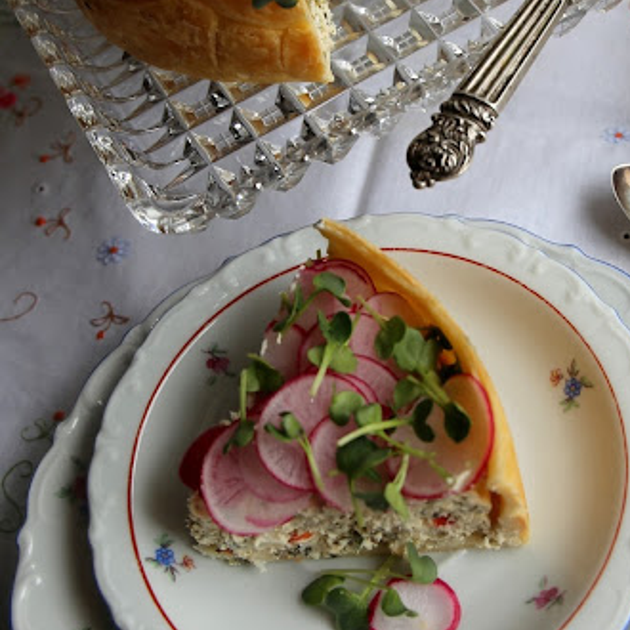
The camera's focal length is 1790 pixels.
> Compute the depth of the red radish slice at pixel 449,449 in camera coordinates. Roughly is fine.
574 mm from the camera.
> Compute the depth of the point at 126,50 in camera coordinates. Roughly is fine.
676 mm from the camera.
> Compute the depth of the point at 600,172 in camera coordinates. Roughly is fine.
706 mm from the camera.
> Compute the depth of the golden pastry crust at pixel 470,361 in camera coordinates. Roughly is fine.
580 mm from the camera.
